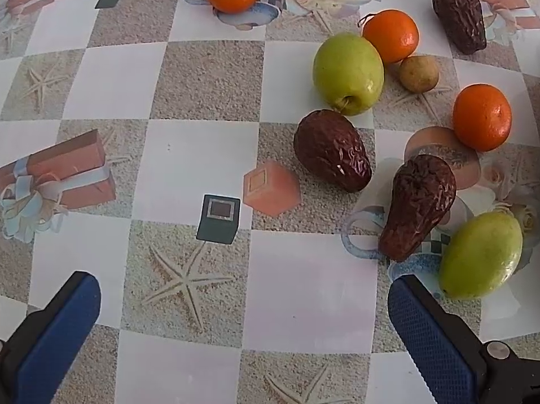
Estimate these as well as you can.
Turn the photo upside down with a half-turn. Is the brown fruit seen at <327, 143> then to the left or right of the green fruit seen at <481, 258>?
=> right
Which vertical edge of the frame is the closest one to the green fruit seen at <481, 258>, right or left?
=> right
